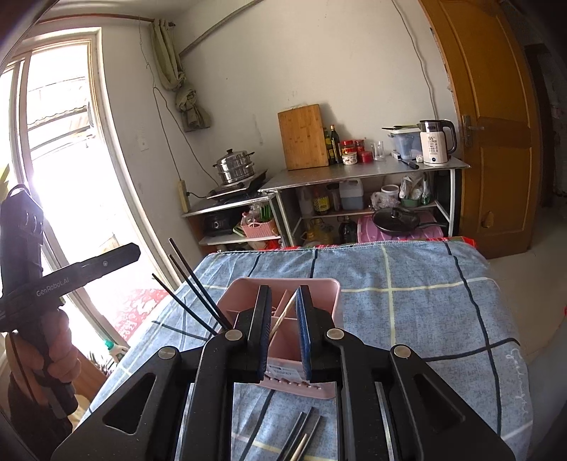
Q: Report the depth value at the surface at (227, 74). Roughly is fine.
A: Close to 1.3 m.
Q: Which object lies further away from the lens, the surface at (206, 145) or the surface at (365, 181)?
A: Looks like the surface at (206, 145).
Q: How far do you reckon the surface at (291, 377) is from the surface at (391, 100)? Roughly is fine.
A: Around 1.6 m, point to point.
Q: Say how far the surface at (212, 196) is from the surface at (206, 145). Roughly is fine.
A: About 0.6 m apart.
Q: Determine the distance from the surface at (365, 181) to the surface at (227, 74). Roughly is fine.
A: I'd say 1.3 m.
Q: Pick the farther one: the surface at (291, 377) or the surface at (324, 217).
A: Probably the surface at (324, 217).
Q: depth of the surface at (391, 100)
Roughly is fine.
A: The depth is 1.1 m.
